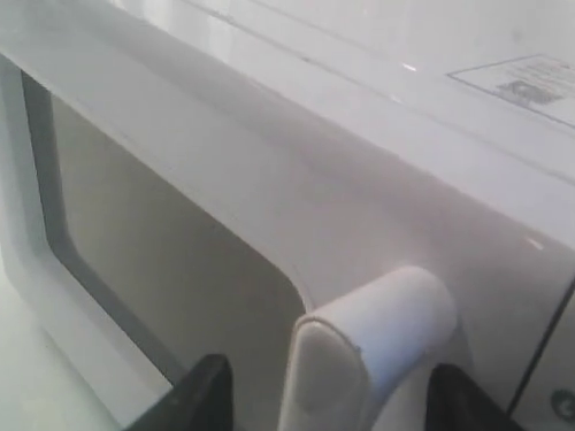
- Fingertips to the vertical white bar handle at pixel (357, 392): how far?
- The fingertips are 0.9in from the vertical white bar handle at pixel (357, 392).
